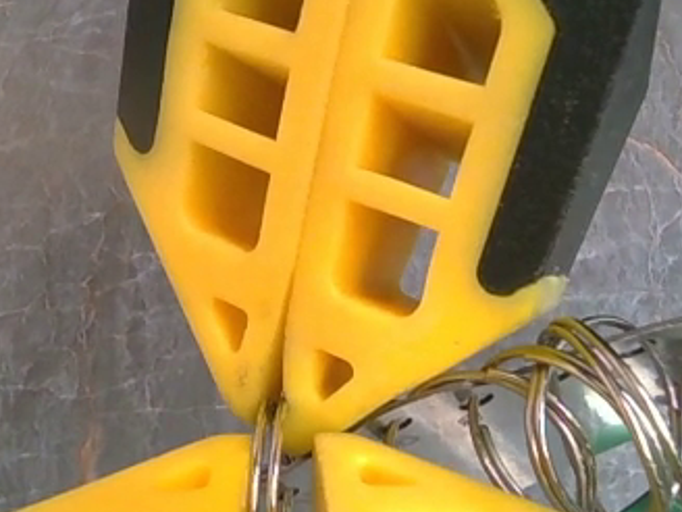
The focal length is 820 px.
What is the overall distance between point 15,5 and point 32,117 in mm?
63

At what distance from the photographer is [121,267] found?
0.270m

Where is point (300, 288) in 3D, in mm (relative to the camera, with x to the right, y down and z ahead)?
(-5, 3, 90)

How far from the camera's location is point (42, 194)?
0.284m

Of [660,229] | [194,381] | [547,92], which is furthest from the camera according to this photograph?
[660,229]

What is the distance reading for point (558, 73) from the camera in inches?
2.84

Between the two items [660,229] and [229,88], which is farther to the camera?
[660,229]

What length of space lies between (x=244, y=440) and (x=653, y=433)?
62 millimetres

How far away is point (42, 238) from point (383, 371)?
216 mm

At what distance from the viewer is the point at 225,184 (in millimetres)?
98

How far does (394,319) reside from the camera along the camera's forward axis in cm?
8.7

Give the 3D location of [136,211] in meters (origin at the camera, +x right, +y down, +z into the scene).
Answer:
(-0.071, -0.016, 0.280)

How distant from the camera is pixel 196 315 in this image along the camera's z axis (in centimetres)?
9.7

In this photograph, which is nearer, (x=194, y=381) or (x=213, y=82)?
(x=213, y=82)

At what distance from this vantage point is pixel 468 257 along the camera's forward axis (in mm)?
82

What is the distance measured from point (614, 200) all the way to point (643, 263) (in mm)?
23

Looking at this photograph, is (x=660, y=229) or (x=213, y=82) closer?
(x=213, y=82)

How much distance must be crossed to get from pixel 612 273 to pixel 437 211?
20.0cm

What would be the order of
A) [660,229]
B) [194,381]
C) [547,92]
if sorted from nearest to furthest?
[547,92] → [194,381] → [660,229]

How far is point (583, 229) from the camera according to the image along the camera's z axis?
8.4 cm

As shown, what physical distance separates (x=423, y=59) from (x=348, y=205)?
1.7 centimetres

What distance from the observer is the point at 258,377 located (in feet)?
0.312

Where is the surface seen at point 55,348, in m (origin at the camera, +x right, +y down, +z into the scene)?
(-0.091, 0.029, 0.258)
